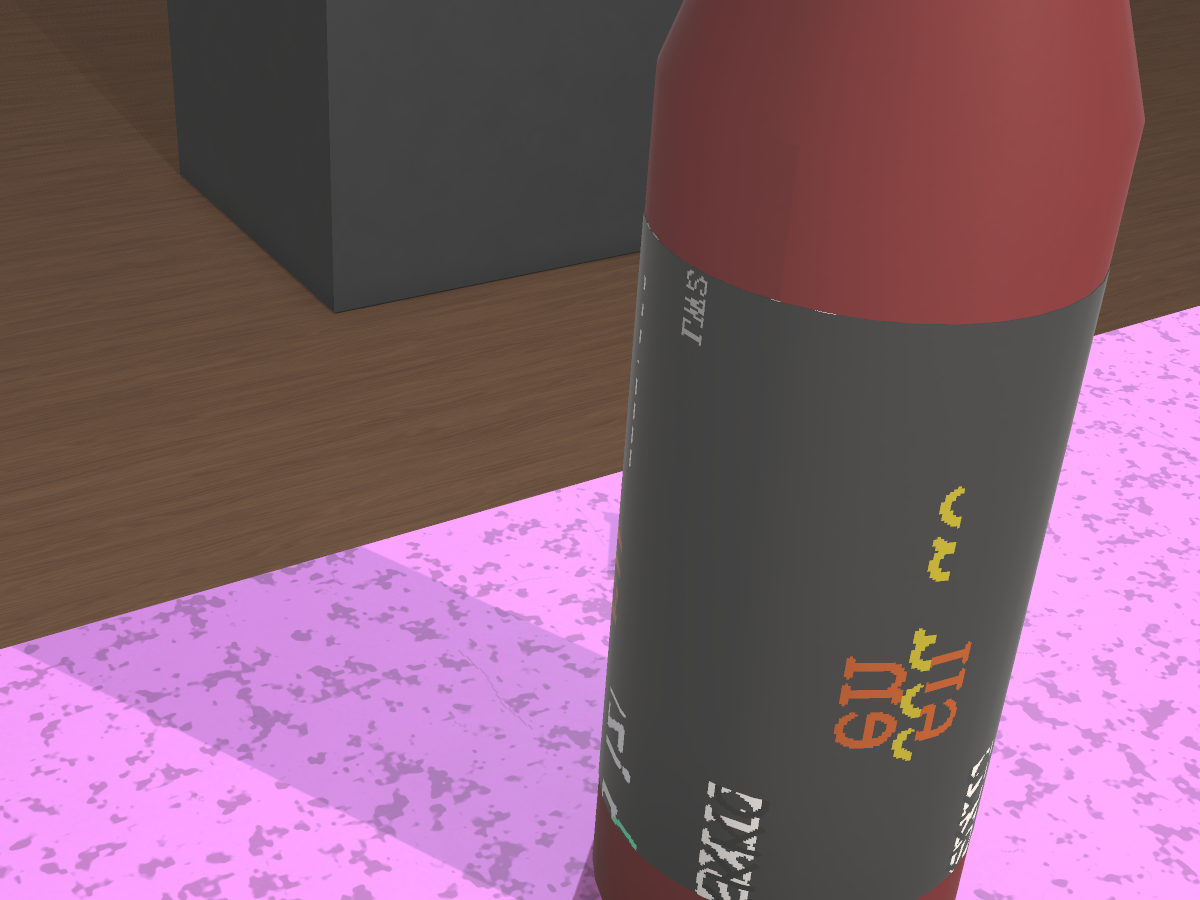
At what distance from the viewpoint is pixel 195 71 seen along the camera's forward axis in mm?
2344

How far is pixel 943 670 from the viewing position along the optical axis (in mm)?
165

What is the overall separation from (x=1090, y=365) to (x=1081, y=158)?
22.0 cm

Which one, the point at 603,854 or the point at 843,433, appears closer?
the point at 843,433

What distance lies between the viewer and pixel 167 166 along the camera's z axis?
2553mm

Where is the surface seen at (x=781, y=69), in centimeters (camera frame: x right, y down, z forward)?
(1.6, -3.4, 13.8)

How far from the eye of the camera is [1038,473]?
0.159 metres

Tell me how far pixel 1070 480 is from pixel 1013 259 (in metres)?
0.172

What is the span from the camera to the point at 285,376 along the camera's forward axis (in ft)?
6.391

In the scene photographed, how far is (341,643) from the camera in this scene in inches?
9.62

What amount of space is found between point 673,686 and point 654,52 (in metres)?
2.117

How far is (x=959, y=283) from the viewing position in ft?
0.461

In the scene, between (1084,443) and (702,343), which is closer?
(702,343)

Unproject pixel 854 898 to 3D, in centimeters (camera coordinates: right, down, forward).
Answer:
(2.9, 5.2, 17.9)

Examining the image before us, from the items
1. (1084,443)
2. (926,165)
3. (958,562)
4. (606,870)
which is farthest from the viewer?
(1084,443)

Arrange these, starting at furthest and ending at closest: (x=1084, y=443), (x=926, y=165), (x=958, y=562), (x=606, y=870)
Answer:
1. (x=1084, y=443)
2. (x=606, y=870)
3. (x=958, y=562)
4. (x=926, y=165)

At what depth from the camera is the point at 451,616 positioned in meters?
0.252

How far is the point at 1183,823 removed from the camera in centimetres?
22.1

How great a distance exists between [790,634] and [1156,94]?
3.403 metres

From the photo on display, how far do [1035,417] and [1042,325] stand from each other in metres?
0.011

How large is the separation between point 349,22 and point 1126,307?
3.900 feet

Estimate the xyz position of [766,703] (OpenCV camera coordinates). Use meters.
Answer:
(0.018, 0.027, 0.166)
